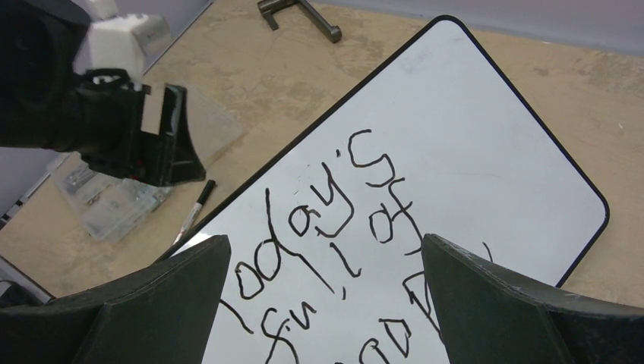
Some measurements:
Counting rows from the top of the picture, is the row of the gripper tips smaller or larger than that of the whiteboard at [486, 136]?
larger
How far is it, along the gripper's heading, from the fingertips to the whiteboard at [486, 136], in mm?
188mm
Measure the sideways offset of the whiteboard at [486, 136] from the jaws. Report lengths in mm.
right: 166mm
